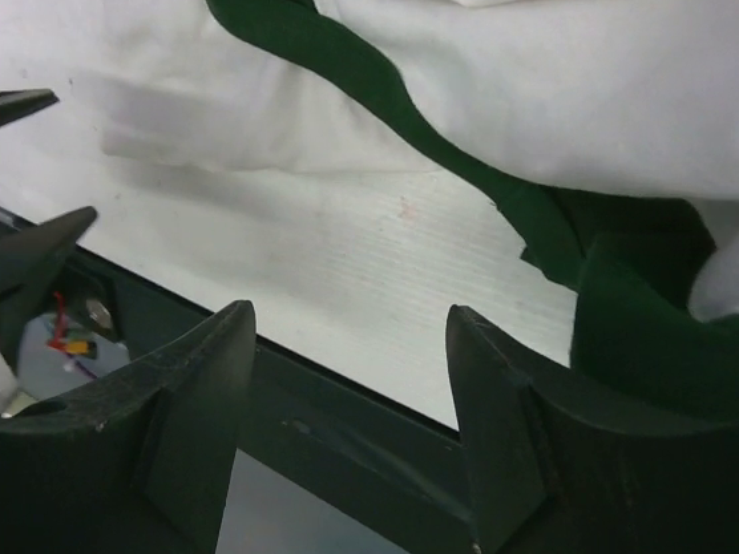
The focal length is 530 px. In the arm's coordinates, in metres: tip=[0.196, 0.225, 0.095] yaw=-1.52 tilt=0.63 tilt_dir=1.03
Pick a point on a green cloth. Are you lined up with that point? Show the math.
Green cloth: at (589, 227)
Going straight down, the gripper lands at: (469, 192)
Offset right in the picture ≈ 0.050 m
Offset up in the picture ≈ 0.005 m (measured parallel to the ground, though from here the point appears below the landing spot)
Picture right, in the arm's axes = (cos(yaw), sin(yaw)) = (cos(-1.52), sin(-1.52)) = (0.051, -0.999)
Picture up, in the arm's axes = (-sin(yaw), cos(yaw)) = (0.999, 0.051)
Move = offset right * picture right + offset up * picture up = 0.050 * (0.051, -0.999) + 0.005 * (0.999, 0.051) = (0.008, -0.050) m
New position = tip + move = (0.196, 0.225) + (0.008, -0.050) = (0.204, 0.175) m
Distance to move = sqrt(0.008^2 + (-0.050)^2) = 0.051 m
Lined up (within 0.02 m)? 0.051 >= 0.02, so no
